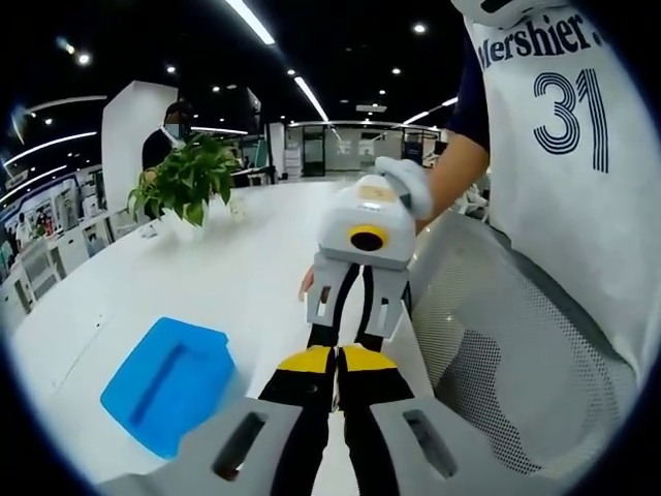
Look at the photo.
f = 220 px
(1) Please report the distance between the lens and point (150, 181). I need it in inches. Format: JSON
Solution: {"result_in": 18.6}
(2) Please report the distance between the lens and the potted plant @ (185, 181). I need it in inches. Format: JSON
Solution: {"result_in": 18.4}
(3) Please report the distance between the lens and point (503, 187). I need it in inches. Format: JSON
Solution: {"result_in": 7.8}
(4) Please report the distance between the lens and point (344, 209). I need it in inches. Format: JSON
Solution: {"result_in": 5.5}
